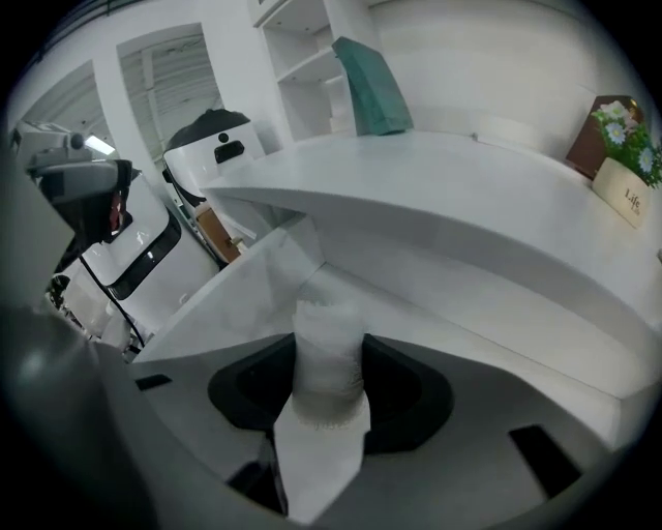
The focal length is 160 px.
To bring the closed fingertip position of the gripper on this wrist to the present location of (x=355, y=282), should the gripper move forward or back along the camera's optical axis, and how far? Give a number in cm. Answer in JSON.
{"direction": "forward", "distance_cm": 7.6}

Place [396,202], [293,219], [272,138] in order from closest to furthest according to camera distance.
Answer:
[396,202]
[293,219]
[272,138]

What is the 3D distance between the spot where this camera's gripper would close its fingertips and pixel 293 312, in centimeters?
7.7

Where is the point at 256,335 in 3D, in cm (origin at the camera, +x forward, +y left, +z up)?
(16.0, 8.7, -8.6)

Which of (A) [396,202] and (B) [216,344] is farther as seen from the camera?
(B) [216,344]

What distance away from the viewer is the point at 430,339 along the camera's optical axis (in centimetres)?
12.0

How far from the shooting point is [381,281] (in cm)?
16.1

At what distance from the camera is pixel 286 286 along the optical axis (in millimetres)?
178

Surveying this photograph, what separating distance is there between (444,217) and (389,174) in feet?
0.192

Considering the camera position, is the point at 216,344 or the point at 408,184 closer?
the point at 408,184

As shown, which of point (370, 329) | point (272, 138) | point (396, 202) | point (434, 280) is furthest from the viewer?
point (272, 138)

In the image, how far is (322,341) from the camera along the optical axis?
0.261 ft

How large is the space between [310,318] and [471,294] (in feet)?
0.391

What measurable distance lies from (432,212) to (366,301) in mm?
125

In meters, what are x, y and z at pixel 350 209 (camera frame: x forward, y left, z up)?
(0.083, -0.010, 0.028)

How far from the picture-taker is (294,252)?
17.1cm

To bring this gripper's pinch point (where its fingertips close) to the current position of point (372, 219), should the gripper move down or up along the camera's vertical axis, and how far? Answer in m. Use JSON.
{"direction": "up", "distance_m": 0.074}

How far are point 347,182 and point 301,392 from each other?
0.134 meters

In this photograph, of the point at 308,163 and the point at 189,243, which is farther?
the point at 189,243

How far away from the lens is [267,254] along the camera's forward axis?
0.147m

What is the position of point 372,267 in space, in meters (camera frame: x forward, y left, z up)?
(0.157, -0.042, -0.006)

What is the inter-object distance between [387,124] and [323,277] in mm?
332

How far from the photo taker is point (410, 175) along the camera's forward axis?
8.8cm

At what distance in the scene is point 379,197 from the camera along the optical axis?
0.072 meters

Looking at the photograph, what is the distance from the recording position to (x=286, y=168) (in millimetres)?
172

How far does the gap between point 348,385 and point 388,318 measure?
0.085 metres

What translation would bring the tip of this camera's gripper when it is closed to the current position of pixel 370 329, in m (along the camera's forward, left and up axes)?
(0.035, -0.045, -0.013)
